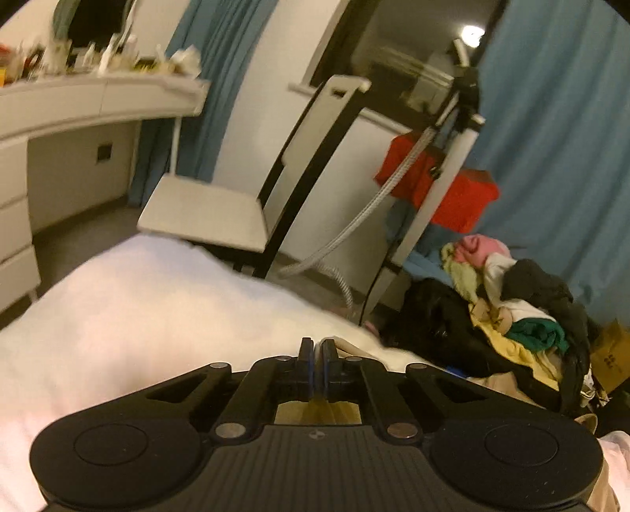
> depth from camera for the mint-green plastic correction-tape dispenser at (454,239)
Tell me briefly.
This photo doesn't show any mint-green plastic correction-tape dispenser.
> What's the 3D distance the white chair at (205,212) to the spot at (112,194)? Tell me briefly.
The distance is about 0.872 m.
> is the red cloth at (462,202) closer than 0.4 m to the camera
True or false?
False
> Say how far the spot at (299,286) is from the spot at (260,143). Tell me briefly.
I'd say 0.768 m.
